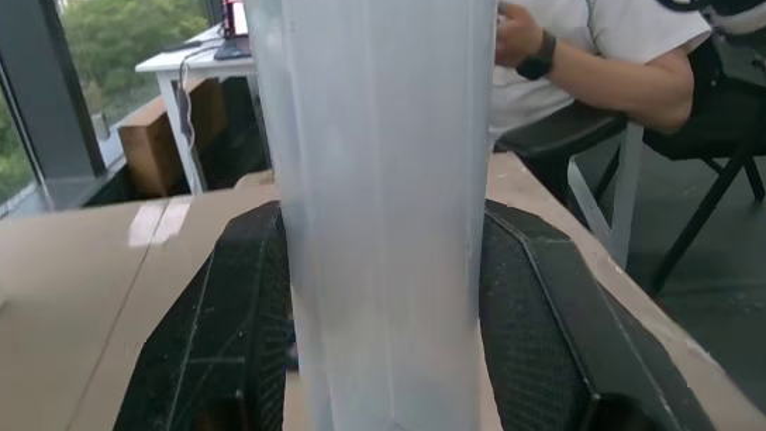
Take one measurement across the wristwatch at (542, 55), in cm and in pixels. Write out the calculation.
Physical size ≈ 7.2 cm
Endpoints: (526, 78), (556, 38)
Apparent size = √((556 − 526)² + (78 − 38)²) = 50 px
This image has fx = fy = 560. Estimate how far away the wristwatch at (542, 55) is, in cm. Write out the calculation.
Depth = focal length × physical size / apparent size = 560 × 7.2 / 50 = 80.6 cm
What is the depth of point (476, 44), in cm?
7.9
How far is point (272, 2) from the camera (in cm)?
7.7
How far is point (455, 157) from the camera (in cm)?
8.1
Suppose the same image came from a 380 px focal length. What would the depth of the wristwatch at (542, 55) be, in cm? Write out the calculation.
Depth = focal length × physical size / apparent size = 380 × 7.2 / 50 = 54.7 cm
